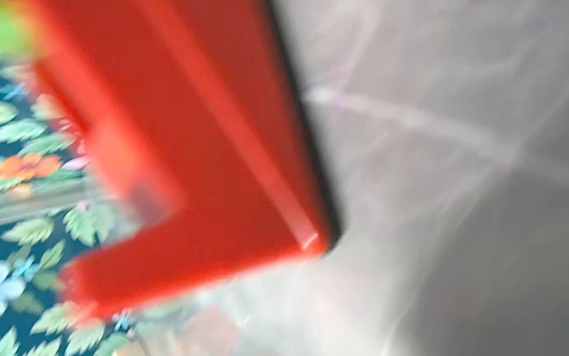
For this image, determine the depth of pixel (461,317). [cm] About 8.4cm from the camera.
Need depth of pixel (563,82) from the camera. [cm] I'd say 5.7cm.
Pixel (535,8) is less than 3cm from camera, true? no
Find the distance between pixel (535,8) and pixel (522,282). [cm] Estimated: 4.8cm.
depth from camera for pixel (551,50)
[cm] Around 5.8cm.
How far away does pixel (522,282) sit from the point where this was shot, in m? 0.069m or so.
